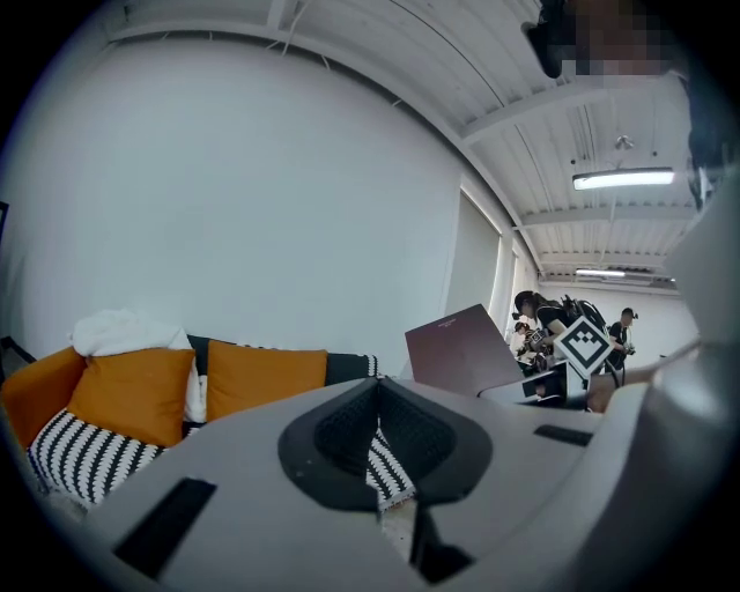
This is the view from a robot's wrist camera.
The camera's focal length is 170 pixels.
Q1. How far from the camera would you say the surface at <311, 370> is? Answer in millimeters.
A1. 724

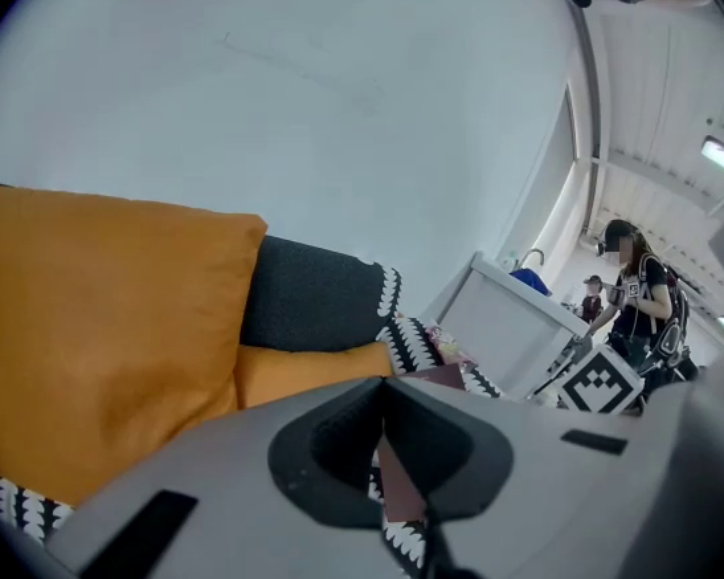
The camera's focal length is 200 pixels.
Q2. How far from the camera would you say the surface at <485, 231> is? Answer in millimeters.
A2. 701

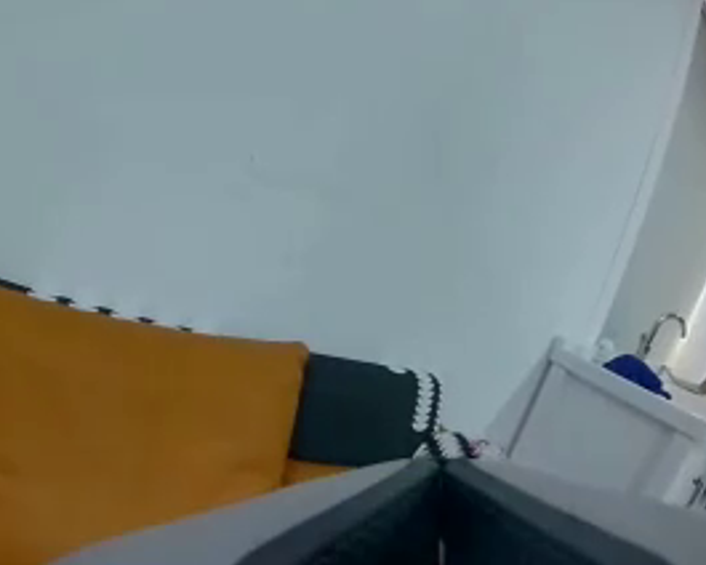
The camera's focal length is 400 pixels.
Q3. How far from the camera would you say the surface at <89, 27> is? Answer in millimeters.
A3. 500

